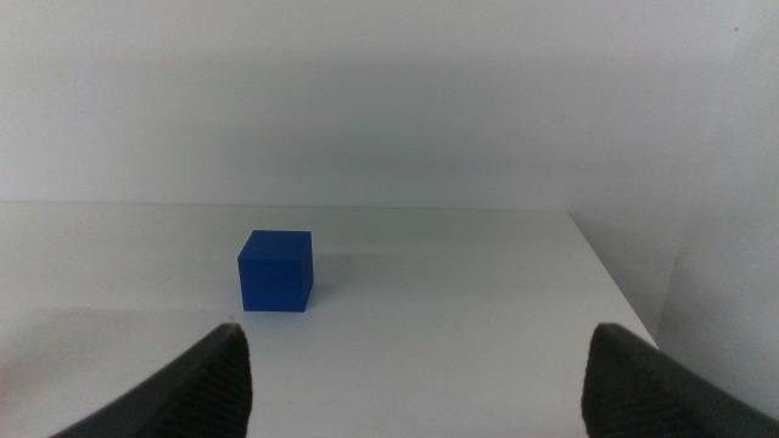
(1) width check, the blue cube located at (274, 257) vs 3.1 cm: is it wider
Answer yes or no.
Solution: Yes
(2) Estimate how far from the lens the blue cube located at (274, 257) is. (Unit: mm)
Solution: The blue cube located at (274, 257) sits about 436 mm away.
